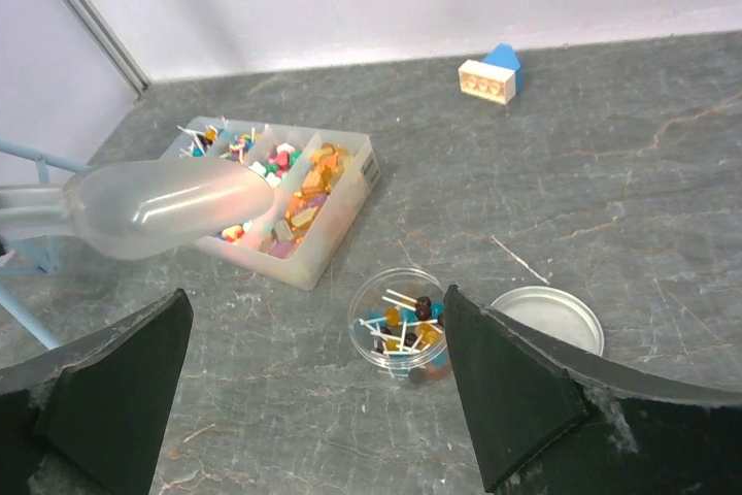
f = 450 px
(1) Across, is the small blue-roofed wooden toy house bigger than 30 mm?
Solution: yes
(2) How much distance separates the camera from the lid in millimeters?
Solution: 359
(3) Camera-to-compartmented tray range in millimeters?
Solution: 427
